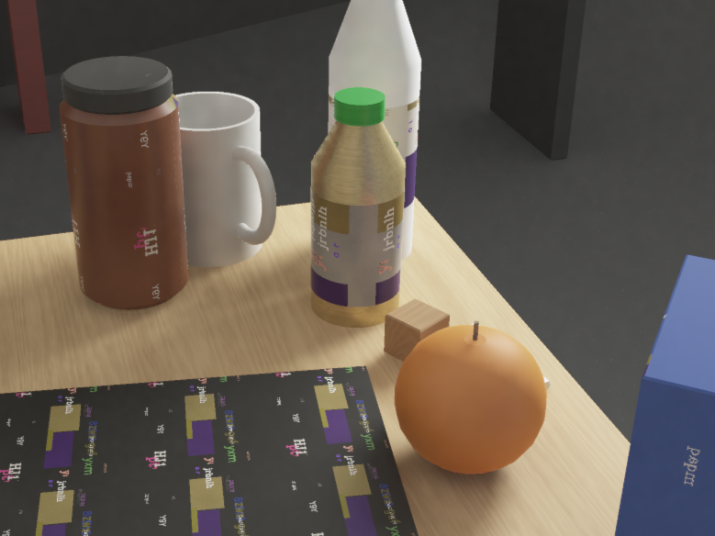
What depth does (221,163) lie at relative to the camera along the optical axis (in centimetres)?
73.3

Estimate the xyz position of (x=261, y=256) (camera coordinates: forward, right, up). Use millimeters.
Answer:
(783, -67, 8)

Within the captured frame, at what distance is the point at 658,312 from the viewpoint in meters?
2.478

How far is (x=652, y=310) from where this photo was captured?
248.4 cm

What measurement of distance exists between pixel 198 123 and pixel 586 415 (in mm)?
342

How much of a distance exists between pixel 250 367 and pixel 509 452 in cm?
17.9

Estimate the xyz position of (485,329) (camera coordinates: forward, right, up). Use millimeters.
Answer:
(573, 65, -31)

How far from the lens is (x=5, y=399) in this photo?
60.0 centimetres

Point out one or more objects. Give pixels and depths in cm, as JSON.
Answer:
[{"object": "cube", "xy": [411, 327], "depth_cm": 65.4}, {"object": "bottle", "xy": [357, 215], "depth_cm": 66.5}, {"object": "jar", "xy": [125, 181], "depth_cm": 66.7}, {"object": "mug", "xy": [224, 179], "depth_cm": 73.9}]

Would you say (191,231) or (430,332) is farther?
(191,231)

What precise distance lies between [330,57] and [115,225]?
0.578 feet

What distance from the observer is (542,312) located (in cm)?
246.7

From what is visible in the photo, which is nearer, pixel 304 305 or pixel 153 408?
pixel 153 408

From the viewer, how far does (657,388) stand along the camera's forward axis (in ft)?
1.170

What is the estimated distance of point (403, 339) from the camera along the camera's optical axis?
0.662 meters

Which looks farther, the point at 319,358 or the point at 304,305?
the point at 304,305

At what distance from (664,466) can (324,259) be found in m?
0.349

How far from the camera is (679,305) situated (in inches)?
15.61
